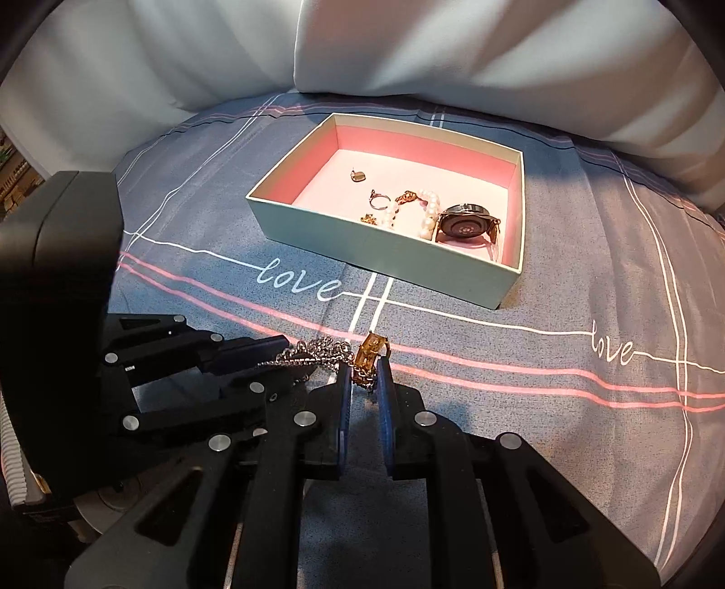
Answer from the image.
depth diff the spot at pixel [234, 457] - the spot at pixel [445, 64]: -15.8 centimetres
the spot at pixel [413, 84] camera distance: 27.6 centimetres
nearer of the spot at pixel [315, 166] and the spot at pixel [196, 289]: the spot at pixel [196, 289]
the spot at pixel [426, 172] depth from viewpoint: 25.9 centimetres
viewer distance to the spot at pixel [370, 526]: 11.1 centimetres
